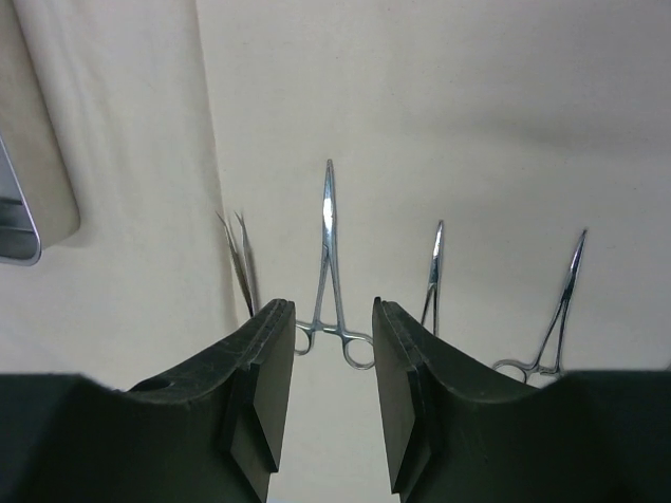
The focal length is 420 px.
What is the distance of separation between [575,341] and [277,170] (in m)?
0.214

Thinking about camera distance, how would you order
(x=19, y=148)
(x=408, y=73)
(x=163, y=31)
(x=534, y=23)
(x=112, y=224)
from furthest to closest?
1. (x=112, y=224)
2. (x=19, y=148)
3. (x=163, y=31)
4. (x=408, y=73)
5. (x=534, y=23)

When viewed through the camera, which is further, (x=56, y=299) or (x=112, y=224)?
(x=56, y=299)

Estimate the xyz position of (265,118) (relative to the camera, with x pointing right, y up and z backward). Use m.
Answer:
(-0.043, 0.081, -0.253)

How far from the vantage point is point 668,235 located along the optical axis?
214 millimetres

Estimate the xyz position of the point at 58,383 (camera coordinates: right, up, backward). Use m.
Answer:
(-0.022, -0.010, -0.033)

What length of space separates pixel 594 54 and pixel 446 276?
138mm

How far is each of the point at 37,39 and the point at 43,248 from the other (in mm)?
145

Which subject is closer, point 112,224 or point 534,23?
point 534,23

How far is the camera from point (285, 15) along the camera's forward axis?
224mm

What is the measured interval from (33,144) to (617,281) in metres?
0.392

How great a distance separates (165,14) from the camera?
0.797 feet

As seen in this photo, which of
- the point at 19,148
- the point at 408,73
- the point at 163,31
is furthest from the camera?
the point at 19,148

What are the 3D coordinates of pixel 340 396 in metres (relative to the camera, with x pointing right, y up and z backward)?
(0.004, -0.117, -0.334)

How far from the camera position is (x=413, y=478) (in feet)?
0.264

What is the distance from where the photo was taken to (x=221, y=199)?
287 millimetres

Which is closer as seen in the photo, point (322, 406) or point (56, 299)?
point (322, 406)

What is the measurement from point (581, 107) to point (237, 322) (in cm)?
27.1

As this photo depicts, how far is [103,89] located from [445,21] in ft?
0.735

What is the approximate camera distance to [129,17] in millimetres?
251

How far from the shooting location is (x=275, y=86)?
0.243 m

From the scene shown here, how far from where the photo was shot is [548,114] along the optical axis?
208mm

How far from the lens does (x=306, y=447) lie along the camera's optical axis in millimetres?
373
